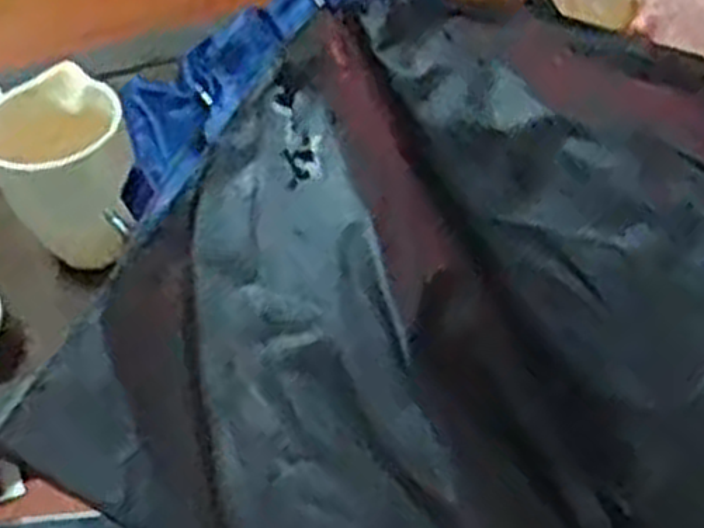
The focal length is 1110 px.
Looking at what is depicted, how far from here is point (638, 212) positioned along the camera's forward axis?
1.007 feet

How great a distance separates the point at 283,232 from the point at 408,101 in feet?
0.210

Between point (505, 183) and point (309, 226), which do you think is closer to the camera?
point (309, 226)

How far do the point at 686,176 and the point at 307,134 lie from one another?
107 millimetres

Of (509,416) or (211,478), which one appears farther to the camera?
(509,416)

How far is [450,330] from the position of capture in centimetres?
28.0

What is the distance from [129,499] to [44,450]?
0.022 m

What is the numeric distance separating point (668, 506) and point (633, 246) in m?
0.076

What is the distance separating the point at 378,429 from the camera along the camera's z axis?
26.6 cm

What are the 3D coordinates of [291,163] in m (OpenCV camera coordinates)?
(-0.015, -0.025, 0.288)

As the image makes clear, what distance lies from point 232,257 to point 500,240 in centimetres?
8.0

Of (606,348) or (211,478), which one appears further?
(606,348)

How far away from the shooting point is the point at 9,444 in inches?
9.93

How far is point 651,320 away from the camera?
0.996 feet

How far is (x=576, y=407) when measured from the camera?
308mm

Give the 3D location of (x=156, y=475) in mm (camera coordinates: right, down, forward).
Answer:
(-45, 50, 260)

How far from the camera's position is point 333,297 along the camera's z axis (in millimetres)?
275

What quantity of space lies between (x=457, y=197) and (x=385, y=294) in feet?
0.186

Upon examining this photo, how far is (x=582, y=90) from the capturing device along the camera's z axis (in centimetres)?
31.9

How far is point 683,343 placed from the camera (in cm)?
30.0

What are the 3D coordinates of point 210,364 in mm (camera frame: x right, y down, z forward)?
(-34, 25, 274)
